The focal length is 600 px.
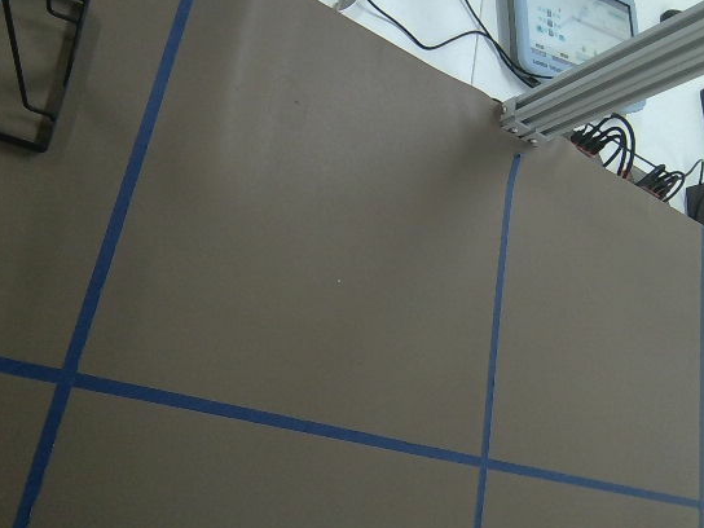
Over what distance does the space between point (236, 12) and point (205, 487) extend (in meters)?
0.406

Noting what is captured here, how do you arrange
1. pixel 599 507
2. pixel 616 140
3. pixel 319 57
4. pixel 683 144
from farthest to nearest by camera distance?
pixel 683 144, pixel 616 140, pixel 599 507, pixel 319 57

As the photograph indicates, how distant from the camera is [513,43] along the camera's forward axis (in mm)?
864

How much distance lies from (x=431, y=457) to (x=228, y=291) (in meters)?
0.253

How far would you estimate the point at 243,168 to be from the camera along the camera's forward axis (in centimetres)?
51.8

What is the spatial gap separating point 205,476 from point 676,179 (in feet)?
2.735

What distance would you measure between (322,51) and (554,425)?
0.467 meters

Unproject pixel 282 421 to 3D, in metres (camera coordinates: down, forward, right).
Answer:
(0.131, 0.501, -0.058)

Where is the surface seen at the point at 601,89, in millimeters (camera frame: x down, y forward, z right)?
(-172, 595, 246)

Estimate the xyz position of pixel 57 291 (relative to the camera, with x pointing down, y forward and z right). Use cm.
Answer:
(2.0, 42.7, -21.0)

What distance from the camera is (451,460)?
1.925ft

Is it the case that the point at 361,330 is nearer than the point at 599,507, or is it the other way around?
the point at 361,330

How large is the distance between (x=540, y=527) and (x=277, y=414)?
1.075ft

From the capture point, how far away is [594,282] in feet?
2.430

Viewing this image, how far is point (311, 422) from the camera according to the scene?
0.515 meters

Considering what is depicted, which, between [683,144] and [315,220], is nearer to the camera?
[315,220]

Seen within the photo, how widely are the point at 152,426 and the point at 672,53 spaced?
535 millimetres

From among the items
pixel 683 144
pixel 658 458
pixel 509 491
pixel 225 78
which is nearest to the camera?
pixel 225 78

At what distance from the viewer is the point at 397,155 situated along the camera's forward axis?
2.003 ft

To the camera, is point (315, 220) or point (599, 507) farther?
point (599, 507)

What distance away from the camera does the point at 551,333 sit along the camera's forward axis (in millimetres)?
689

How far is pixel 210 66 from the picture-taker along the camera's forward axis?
51.6 centimetres

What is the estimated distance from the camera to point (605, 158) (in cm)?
87.9
